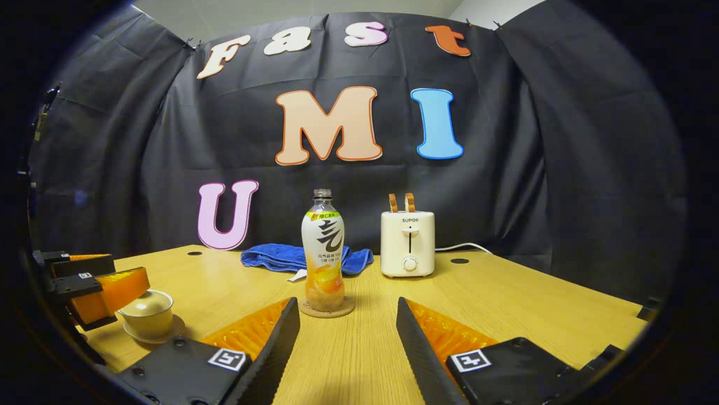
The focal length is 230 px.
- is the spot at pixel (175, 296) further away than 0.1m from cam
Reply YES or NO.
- YES
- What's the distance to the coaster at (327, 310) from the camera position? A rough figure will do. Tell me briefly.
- Approximately 0.32m.
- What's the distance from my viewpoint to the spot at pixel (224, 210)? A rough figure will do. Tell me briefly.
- Somewhere near 0.80m.
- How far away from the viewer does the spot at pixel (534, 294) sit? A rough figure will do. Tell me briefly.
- Roughly 0.30m from the viewpoint.
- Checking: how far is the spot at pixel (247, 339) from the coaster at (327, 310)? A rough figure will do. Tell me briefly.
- My estimate is 0.27m.
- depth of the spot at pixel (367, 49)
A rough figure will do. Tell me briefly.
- About 0.72m.
